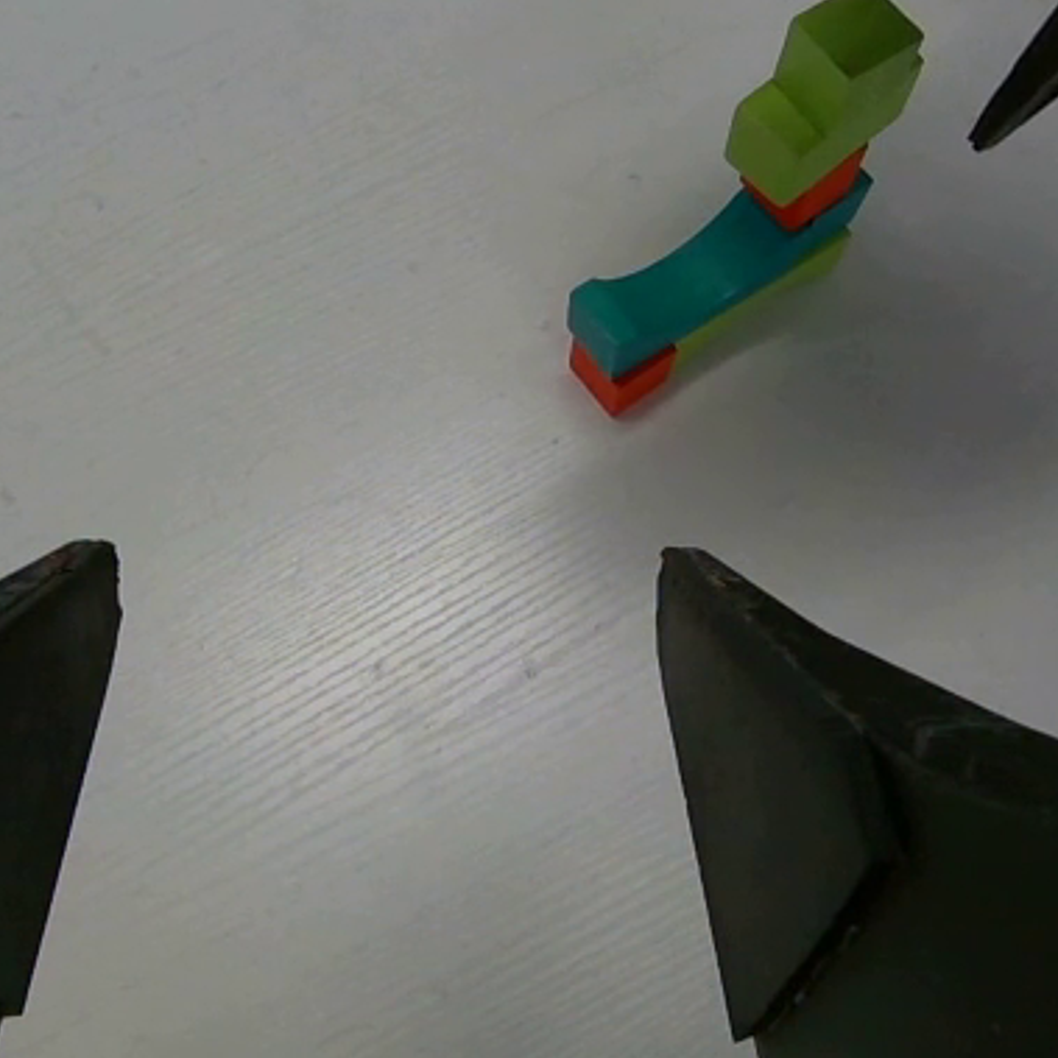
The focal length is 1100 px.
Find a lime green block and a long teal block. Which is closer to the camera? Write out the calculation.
Lime green block: at (847, 62), depth ≈ 27.7 cm
Long teal block: at (637, 314), depth ≈ 34.0 cm
Compare the depths: 27.7 < 34.0
Closer to the camera: lime green block
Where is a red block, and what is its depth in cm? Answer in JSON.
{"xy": [841, 180], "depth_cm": 33.3}
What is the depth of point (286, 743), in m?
0.348
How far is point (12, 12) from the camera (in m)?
0.461
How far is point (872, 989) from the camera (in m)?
0.075
